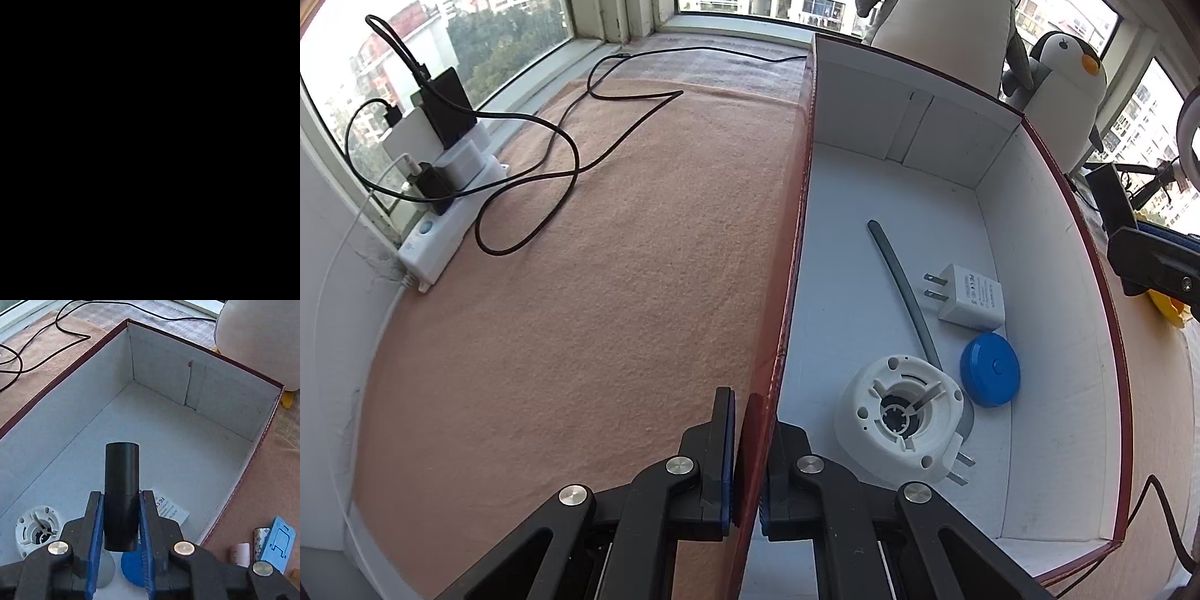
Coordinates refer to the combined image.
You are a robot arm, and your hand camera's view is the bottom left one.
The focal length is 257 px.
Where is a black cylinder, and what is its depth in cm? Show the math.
Pixel: (122, 494)
Edge pixels: (122, 442), (122, 552)
Span in the image = 552 - 442 = 110 px
Physical span ~ 5.3 cm
Depth = focal length * physical span / span in the image = 257 * 5.3 / 110 = 12.4 cm
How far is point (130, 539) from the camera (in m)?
0.11
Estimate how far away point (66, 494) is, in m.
0.28
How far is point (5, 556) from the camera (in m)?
0.24
